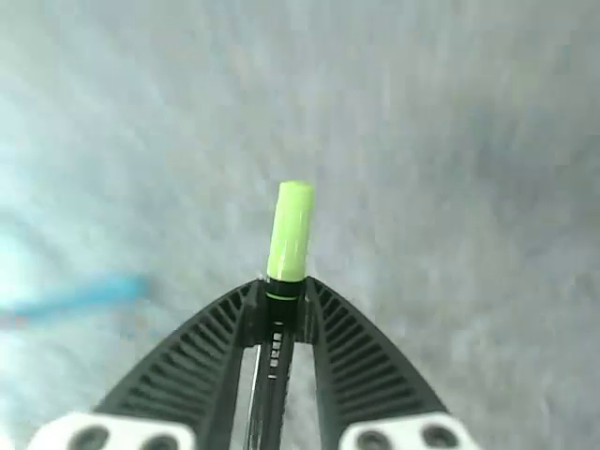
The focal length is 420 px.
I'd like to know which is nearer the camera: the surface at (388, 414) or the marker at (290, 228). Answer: the surface at (388, 414)
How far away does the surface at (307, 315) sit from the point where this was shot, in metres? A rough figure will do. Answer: ~0.12 metres
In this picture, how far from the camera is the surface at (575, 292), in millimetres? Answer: ~204 millimetres
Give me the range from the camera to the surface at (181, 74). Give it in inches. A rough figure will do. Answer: ~10 inches
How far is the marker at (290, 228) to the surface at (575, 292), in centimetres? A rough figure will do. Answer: ~15 centimetres
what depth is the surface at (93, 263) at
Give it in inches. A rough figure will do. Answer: ~11 inches
